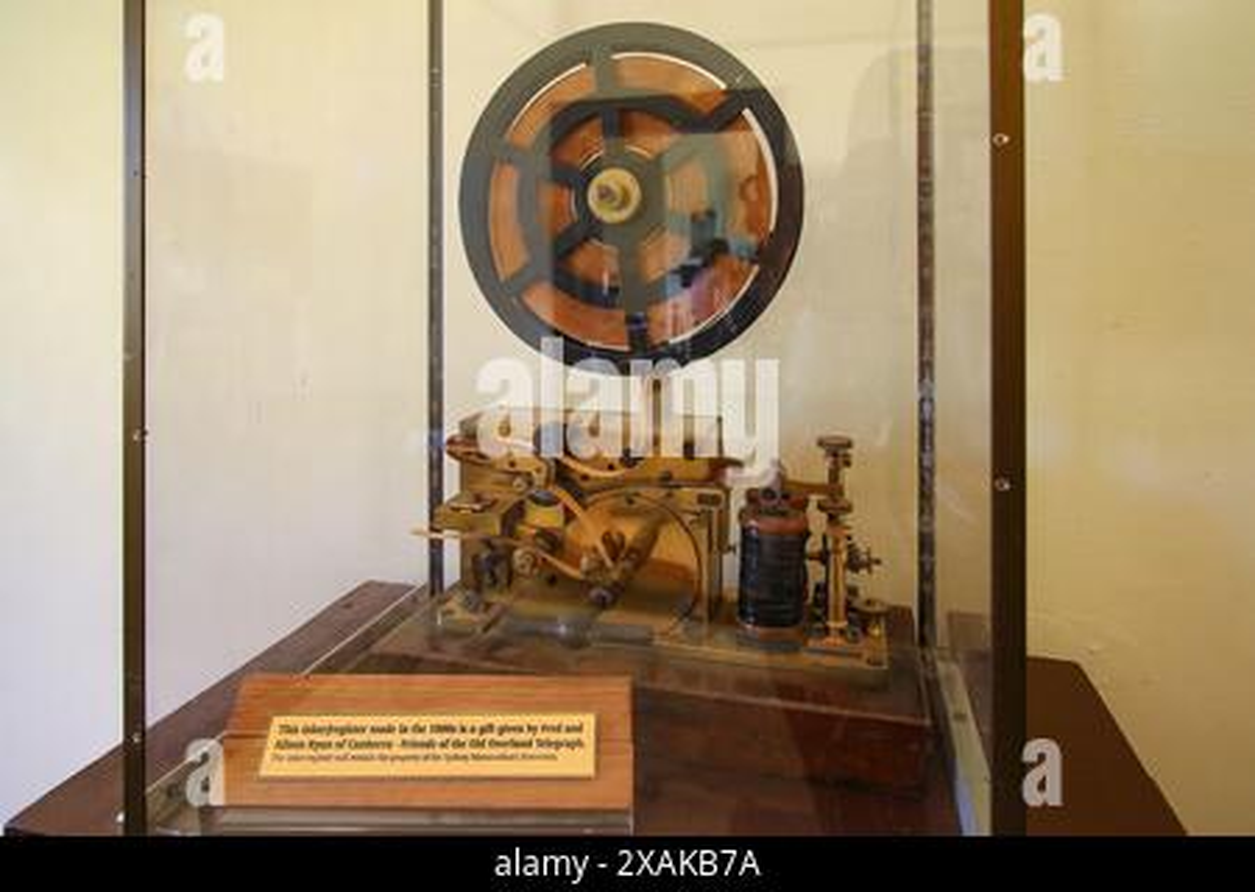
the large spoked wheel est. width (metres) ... 0.24
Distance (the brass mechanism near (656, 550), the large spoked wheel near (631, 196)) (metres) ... 0.24
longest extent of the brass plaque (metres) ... 0.17
